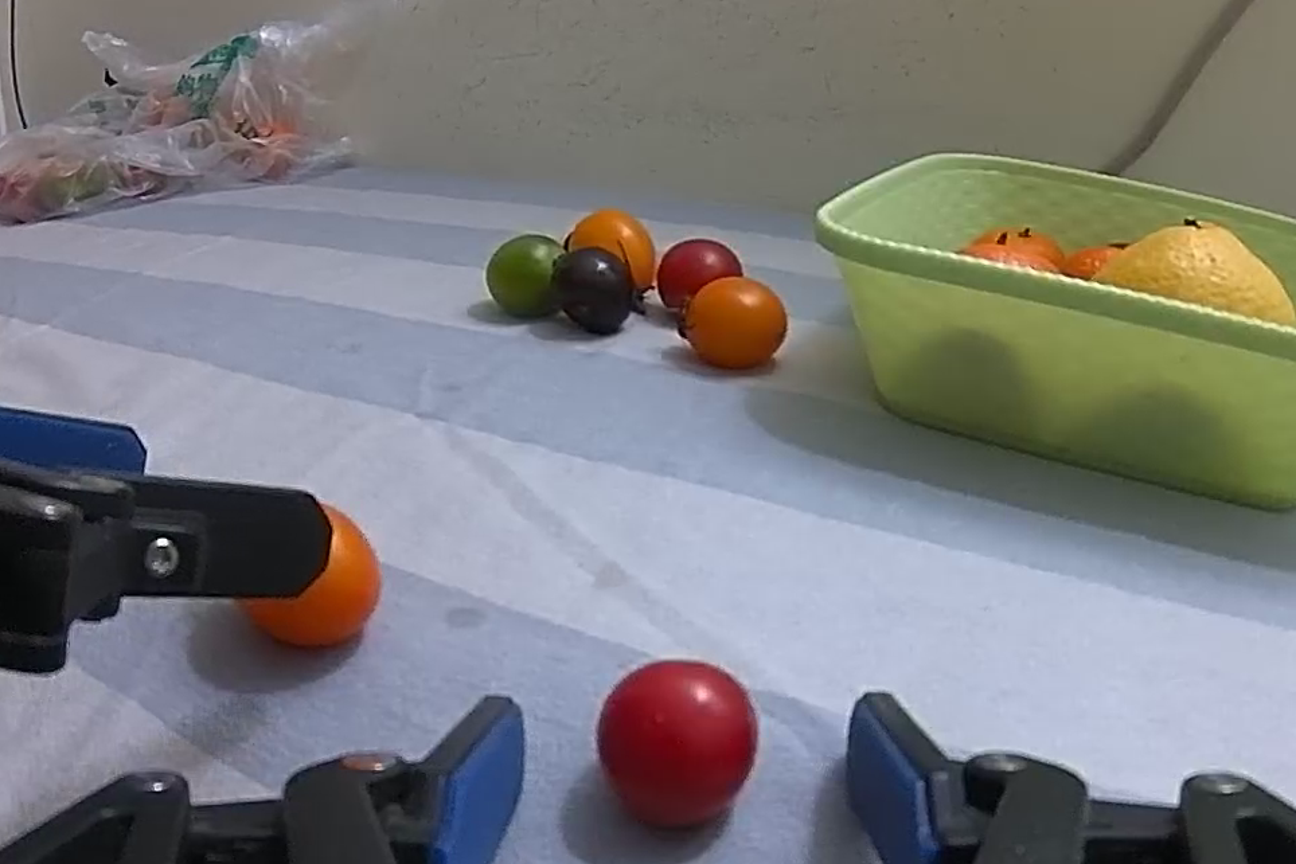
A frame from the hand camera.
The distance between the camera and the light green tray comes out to 23 centimeters.
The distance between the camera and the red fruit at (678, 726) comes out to 14 centimeters.
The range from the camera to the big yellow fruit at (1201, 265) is 23 centimeters.
